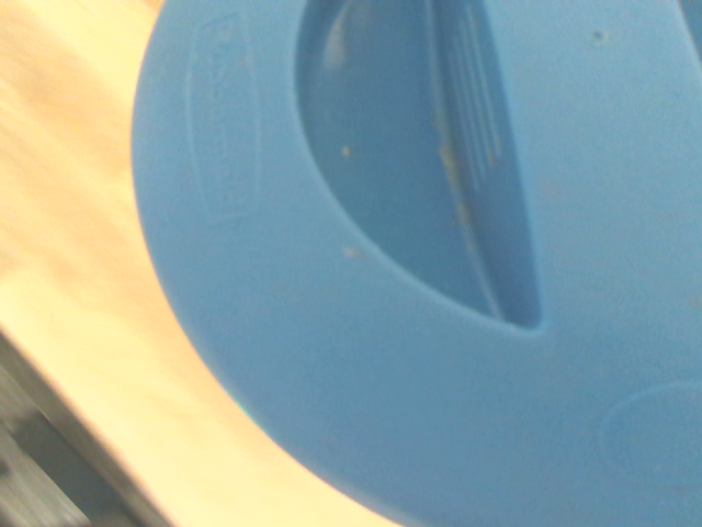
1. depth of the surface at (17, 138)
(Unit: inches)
16.3 in
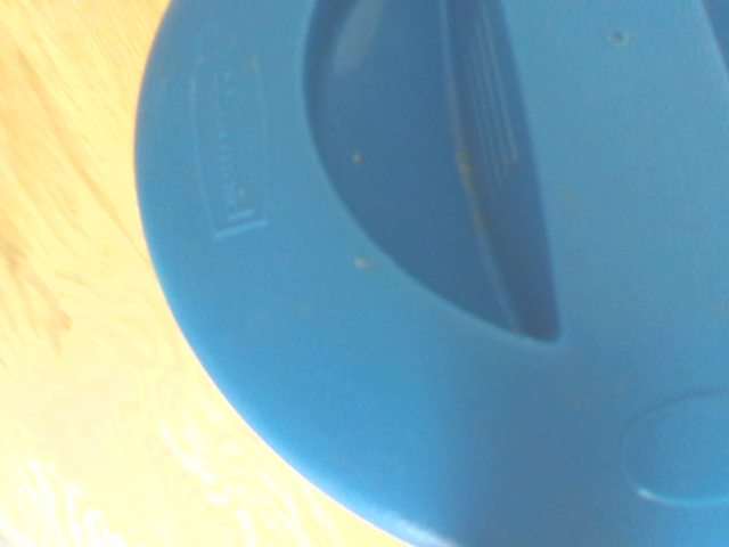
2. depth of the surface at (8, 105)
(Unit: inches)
12.5 in
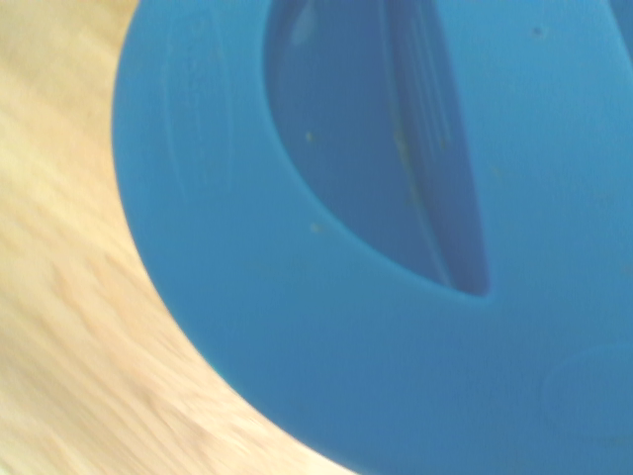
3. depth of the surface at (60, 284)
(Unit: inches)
15.5 in
